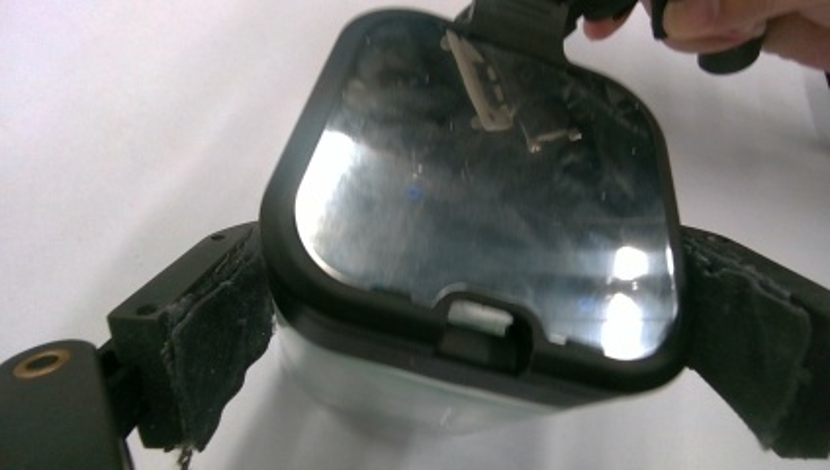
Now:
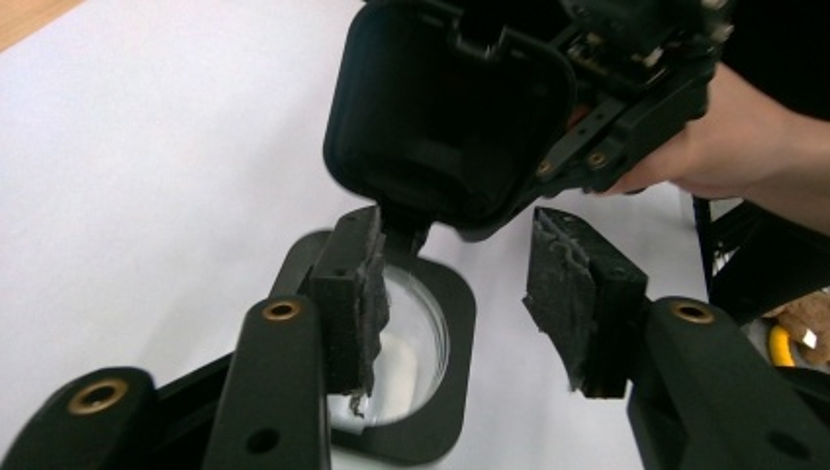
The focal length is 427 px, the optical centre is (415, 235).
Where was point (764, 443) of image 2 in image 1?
on the gripper
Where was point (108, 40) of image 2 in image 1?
out of view
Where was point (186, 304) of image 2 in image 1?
[193, 211]
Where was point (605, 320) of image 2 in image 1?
on the gripper
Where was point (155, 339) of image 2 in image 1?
[150, 255]
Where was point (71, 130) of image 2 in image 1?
out of view
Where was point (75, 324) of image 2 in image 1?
[38, 230]
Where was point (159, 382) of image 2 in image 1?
hidden
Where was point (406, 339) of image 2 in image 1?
hidden
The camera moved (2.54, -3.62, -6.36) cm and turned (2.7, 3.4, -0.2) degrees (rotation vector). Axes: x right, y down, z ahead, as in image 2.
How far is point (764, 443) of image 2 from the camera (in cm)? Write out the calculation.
In image 1: it moves with the camera, so can't triangulate
Depth ≈ 4.8 cm
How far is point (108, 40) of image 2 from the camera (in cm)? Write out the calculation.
In image 1: out of view, so can't triangulate
Depth ≈ 29.0 cm
